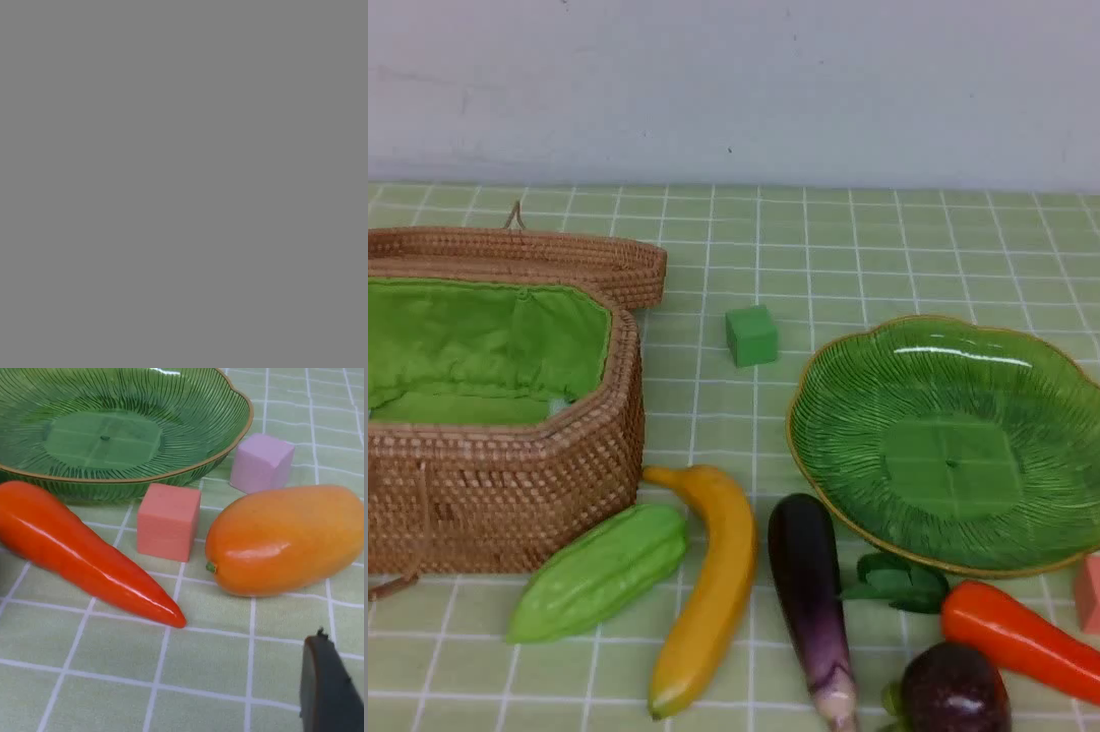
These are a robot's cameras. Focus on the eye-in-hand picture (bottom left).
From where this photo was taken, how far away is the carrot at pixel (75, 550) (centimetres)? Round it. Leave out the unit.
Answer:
26
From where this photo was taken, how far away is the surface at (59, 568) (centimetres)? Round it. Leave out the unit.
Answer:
27
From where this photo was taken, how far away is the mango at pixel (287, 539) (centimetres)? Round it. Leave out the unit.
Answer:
25
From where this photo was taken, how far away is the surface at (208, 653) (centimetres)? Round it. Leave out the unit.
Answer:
25
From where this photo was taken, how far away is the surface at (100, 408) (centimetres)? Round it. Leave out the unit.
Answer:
44
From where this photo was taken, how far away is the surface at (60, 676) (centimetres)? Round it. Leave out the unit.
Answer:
23
